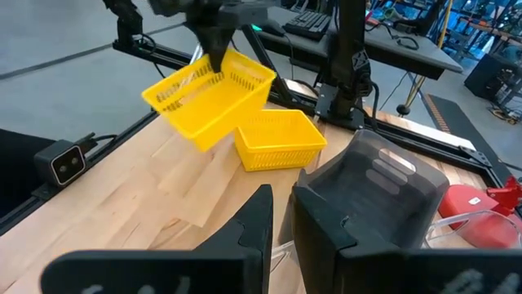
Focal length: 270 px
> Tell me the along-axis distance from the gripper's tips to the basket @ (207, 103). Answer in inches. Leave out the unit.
12
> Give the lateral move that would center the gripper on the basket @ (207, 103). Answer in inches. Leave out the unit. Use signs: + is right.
-4
